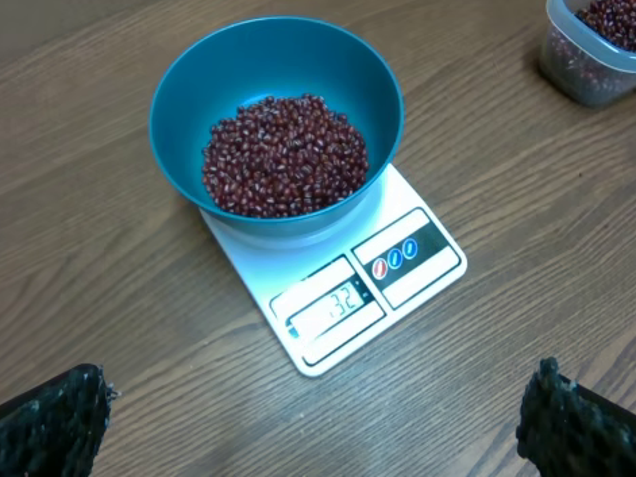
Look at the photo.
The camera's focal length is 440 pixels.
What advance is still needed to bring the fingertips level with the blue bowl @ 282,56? 301 mm
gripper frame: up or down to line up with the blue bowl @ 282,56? up
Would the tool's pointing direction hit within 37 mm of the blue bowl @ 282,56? no
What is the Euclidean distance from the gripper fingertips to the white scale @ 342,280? 233 mm
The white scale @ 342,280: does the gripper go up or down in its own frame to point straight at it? down
